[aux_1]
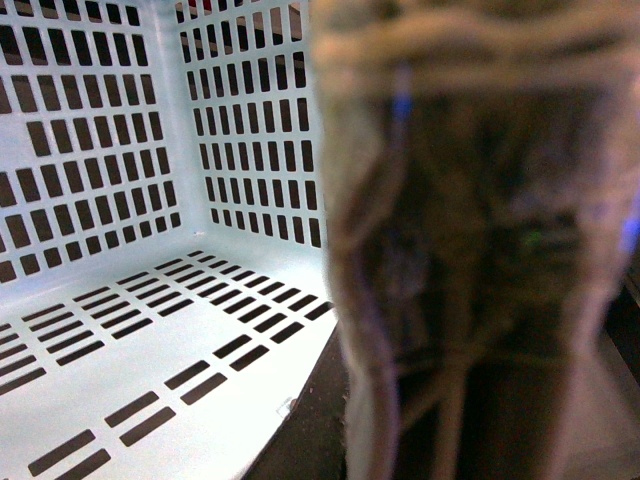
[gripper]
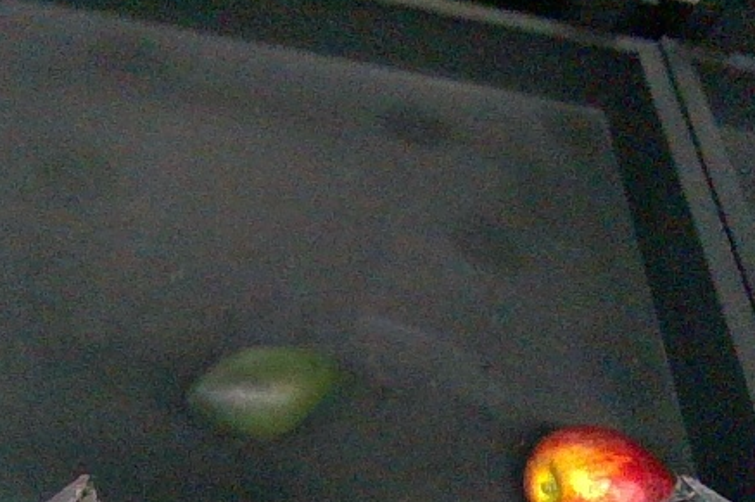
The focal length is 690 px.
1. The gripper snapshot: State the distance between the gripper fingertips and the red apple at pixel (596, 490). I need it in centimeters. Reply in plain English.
The red apple at pixel (596, 490) is located 32.4 centimeters from the end effector's fingertips.
